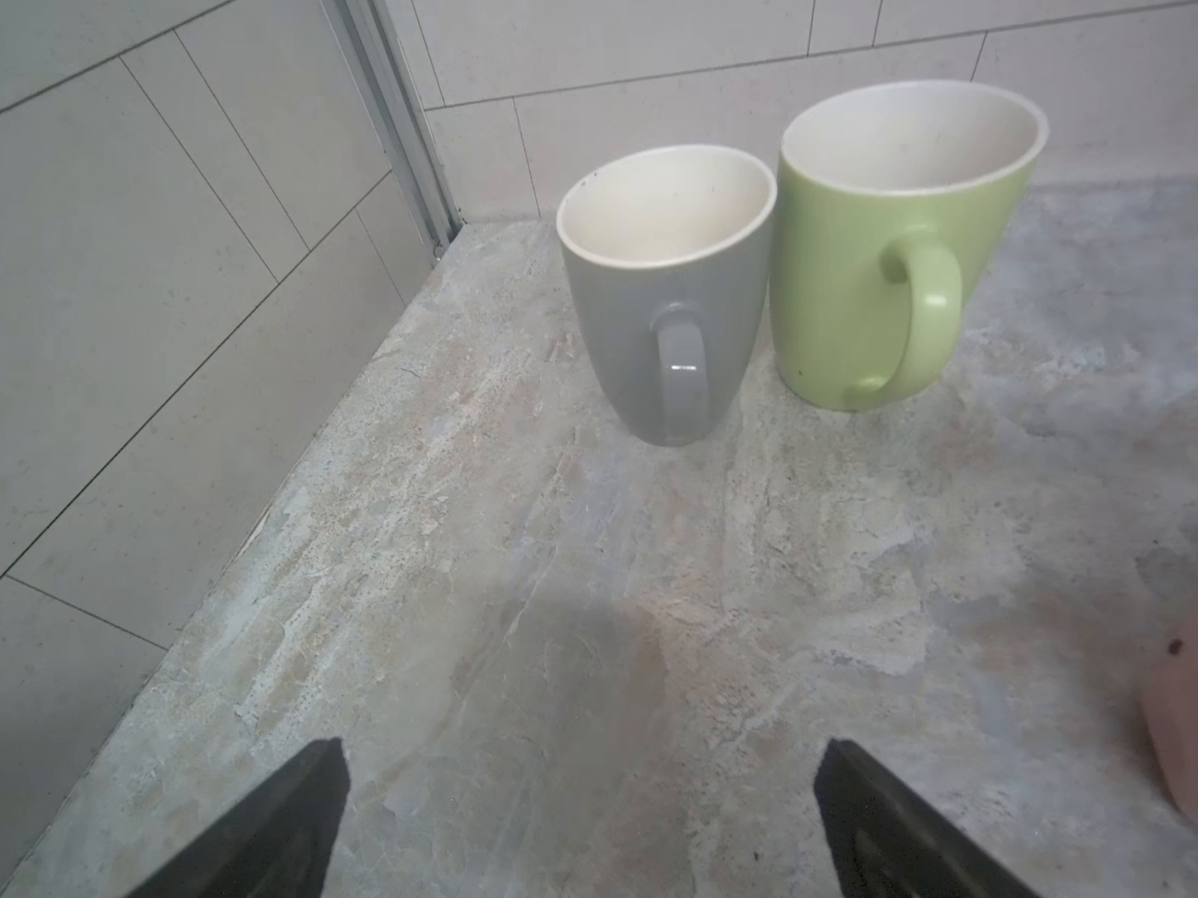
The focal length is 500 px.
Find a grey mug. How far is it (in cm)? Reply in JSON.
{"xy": [665, 310], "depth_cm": 17.2}
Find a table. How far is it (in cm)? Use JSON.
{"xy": [585, 584], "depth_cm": 21.5}
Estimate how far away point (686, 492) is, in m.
0.231
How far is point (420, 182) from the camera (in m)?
0.432
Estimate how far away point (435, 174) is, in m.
0.446
